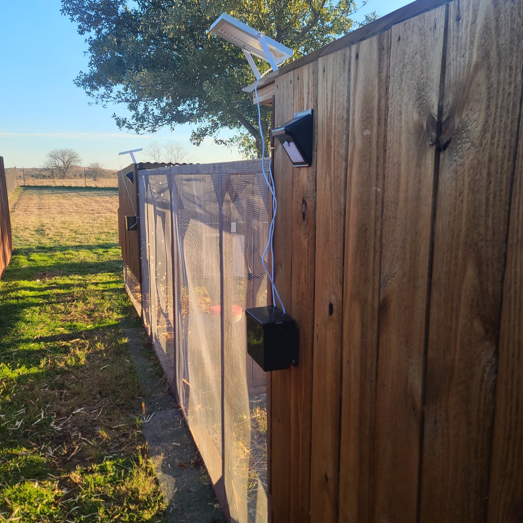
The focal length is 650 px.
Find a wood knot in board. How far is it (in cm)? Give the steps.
Pixel: (439, 131)
Opposite edges: (436, 149), (451, 114)
Size in the image = √((451 - 436)² + (149 - 114)²) = 38 px
Physical size ≈ 6.7 cm
Depth = focal length · physical size / size in the image = 650 · 6.7 / 38 = 114.6 cm
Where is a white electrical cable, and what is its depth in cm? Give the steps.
Pixel: (275, 203)
Opposite edges: (260, 77), (283, 311)
Size in the image = √((283 - 260)² + (311 - 77)²) = 235 px
Physical size ≈ 59.3 cm
Depth = focal length · physical size / size in the image = 650 · 59.3 / 235 = 164.0 cm
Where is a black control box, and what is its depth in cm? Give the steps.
Pixel: (272, 338)
Opposite edges: (258, 307), (284, 368)
Size in the image = √((284 - 258)² + (368 - 307)²) = 66 px
Physical size ≈ 15.7 cm
Depth = focal length · physical size / size in the image = 650 · 15.7 / 66 = 154.6 cm
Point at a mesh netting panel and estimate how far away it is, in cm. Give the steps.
Pixel: (159, 273)
Opposite edges: (155, 179), (172, 386)
Size in the image = √((172 - 155)² + (386 - 179)²) = 208 px
Physical size ≈ 114.5 cm
Depth = focal length · physical size / size in the image = 650 · 114.5 / 208 = 357.8 cm
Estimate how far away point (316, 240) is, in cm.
144.2
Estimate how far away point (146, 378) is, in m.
3.567
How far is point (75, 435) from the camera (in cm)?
292.7
